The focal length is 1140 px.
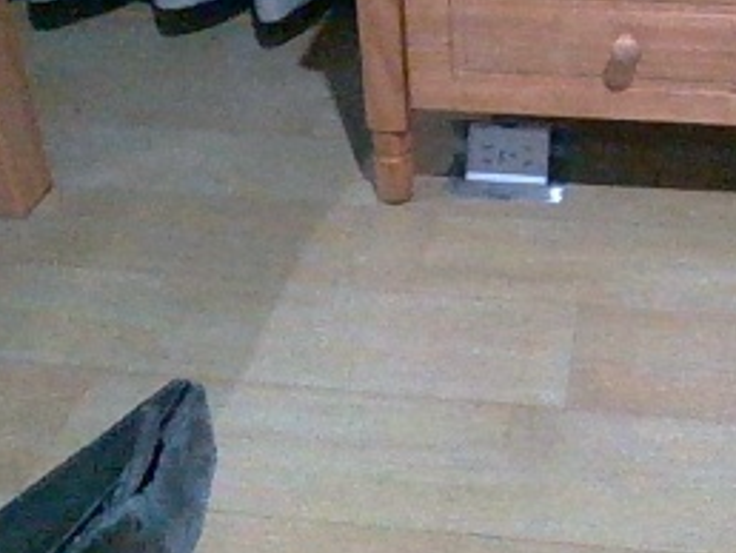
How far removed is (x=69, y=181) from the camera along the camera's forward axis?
3.744 feet

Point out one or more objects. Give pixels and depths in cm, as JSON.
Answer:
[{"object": "floor", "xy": [589, 434], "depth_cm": 80.5}, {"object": "small white box", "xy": [506, 158], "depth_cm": 106.1}]

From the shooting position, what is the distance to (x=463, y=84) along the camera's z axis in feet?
3.185

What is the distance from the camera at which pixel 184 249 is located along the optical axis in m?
1.032

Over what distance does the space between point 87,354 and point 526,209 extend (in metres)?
0.395

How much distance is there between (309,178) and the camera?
1.114 m

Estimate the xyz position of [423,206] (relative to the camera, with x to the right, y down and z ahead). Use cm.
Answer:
(5.3, -6.5, 105.7)

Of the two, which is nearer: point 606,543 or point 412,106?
point 606,543

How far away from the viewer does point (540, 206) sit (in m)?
1.042

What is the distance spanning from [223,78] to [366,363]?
519 millimetres

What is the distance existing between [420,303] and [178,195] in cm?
29.1

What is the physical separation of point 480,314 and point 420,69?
0.218 metres

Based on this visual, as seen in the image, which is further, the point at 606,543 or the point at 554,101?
the point at 554,101

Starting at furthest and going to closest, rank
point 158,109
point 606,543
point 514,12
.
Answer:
point 158,109
point 514,12
point 606,543

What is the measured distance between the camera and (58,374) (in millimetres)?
912

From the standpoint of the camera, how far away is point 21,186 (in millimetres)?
1066

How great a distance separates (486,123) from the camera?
1051mm

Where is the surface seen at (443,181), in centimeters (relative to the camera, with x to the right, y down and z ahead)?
(7.3, -9.2, 109.1)
